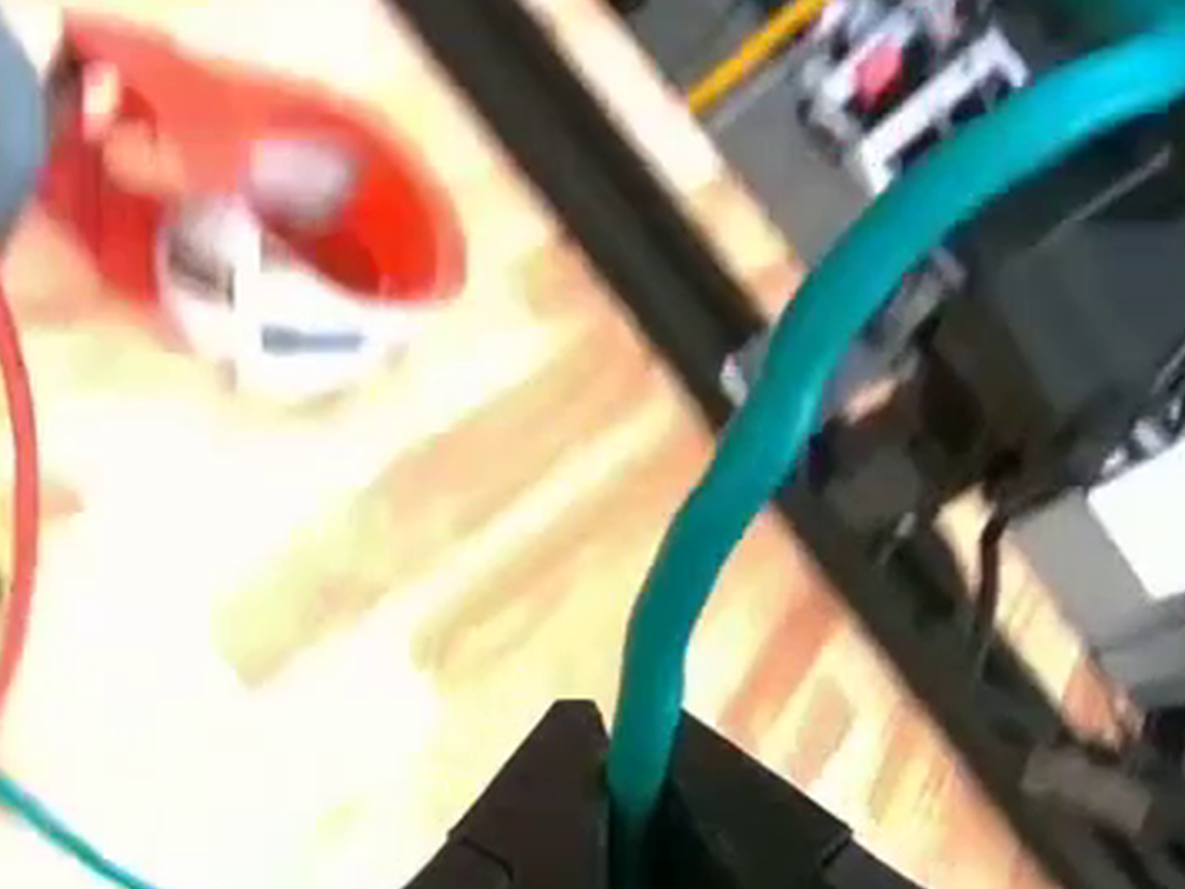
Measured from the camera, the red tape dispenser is 313 millimeters away.
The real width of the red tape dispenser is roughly 85 millimeters.
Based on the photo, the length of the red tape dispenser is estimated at 126 millimeters.
